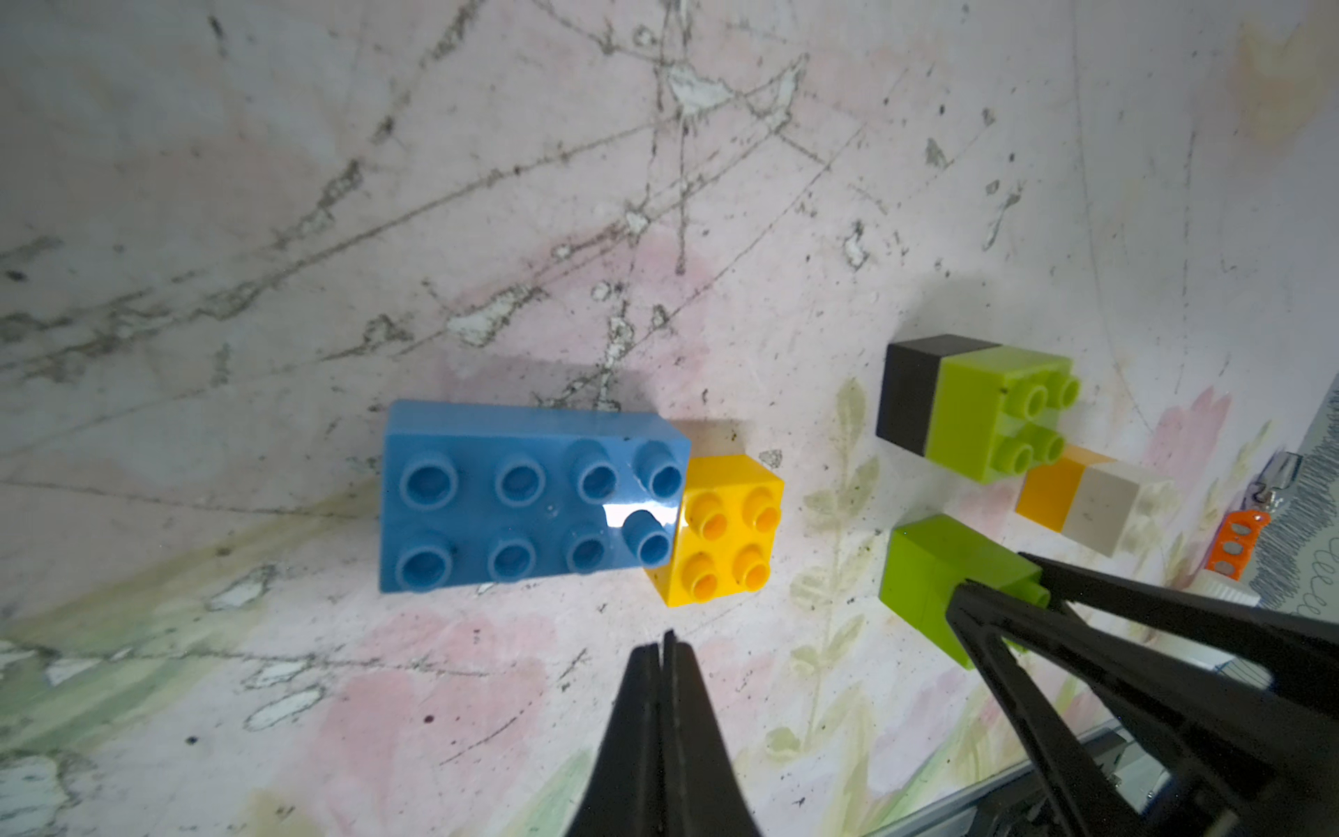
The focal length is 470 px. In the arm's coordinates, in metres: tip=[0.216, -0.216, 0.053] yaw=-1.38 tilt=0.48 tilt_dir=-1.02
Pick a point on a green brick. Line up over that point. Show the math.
Green brick: at (941, 553)
Spot straight below the gripper: (595, 560)
Gap right in the image ≈ 0.124 m
Gap up in the image ≈ -0.023 m
Image right, in the arm's axes = (cos(yaw), sin(yaw)) = (cos(-1.38), sin(-1.38)) = (0.190, -0.982)
Image up, in the arm's axes = (-sin(yaw), cos(yaw)) = (0.982, 0.190)
Move = gap right · image right + gap up · image up = 0.124 · (0.190, -0.982) + (-0.023) · (0.982, 0.190) = (0.001, -0.126) m
New position = tip + move = (0.216, -0.216) + (0.001, -0.126) = (0.217, -0.342) m
Distance to move = √(0.001² + (-0.126)²) = 0.126 m
Already lined up (within 0.02 m)? 0.126 ≥ 0.02, so no
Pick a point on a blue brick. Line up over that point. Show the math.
Blue brick: at (518, 492)
Spot straight below the gripper: (595, 560)
Gap right in the image ≈ -0.022 m
Gap up in the image ≈ 0.034 m
Image right, in the arm's axes = (cos(yaw), sin(yaw)) = (cos(-1.38), sin(-1.38)) = (0.190, -0.982)
Image up, in the arm's axes = (-sin(yaw), cos(yaw)) = (0.982, 0.190)
Move = gap right · image right + gap up · image up = -0.022 · (0.190, -0.982) + 0.034 · (0.982, 0.190) = (0.029, 0.028) m
New position = tip + move = (0.216, -0.216) + (0.029, 0.028) = (0.245, -0.188) m
Distance to move = √(0.029² + 0.028²) = 0.040 m
Already lined up (within 0.02 m)? 0.040 ≥ 0.02, so no
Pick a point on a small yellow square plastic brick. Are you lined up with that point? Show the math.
Small yellow square plastic brick: at (718, 565)
Spot straight below the gripper: (595, 560)
Gap right in the image ≈ 0.026 m
Gap up in the image ≈ 0.003 m
Image right, in the arm's axes = (cos(yaw), sin(yaw)) = (cos(-1.38), sin(-1.38)) = (0.190, -0.982)
Image up, in the arm's axes = (-sin(yaw), cos(yaw)) = (0.982, 0.190)
Move = gap right · image right + gap up · image up = 0.026 · (0.190, -0.982) + 0.003 · (0.982, 0.190) = (0.008, -0.025) m
New position = tip + move = (0.216, -0.216) + (0.008, -0.025) = (0.224, -0.241) m
Distance to move = √(0.008² + (-0.025)²) = 0.026 m
Lined up (within 0.02 m)? 0.026 ≥ 0.02, so no
